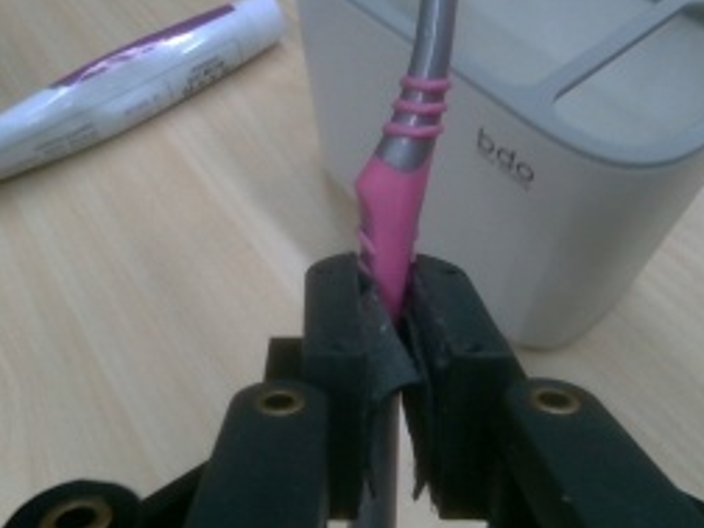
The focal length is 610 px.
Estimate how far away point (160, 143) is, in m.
0.312
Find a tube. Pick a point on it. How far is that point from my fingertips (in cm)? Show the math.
Where the fingertips would meet: at (371, 297), depth ≈ 11.2 cm
Tube: at (149, 74), depth ≈ 30.8 cm
Ahead = object depth − fingertip depth = 30.8 − 11.2 = 19.6 cm
Right of the fingertips ≈ -9.7 cm
Down from the fingertips ≈ -10.2 cm
Distance = √(ahead² + right² + down²) = √(19.6² + (-9.7)² + (-10.2)²) = 24.1 cm
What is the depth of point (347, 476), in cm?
7.2
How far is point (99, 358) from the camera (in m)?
0.249
